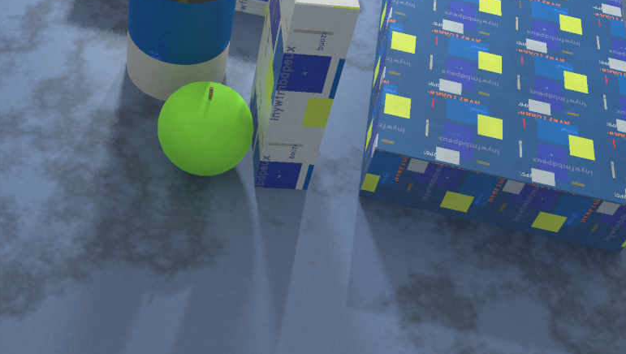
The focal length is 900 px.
The box at (299, 74) lies at roughly 55.5 cm from the camera.
The point at (373, 187) lies at roughly 64.3 cm from the camera.
The point at (129, 325) lies at roughly 55.7 cm from the camera.
The point at (487, 43) lies at roughly 70.4 cm from the camera.
The point at (525, 213) lies at roughly 64.5 cm from the camera.
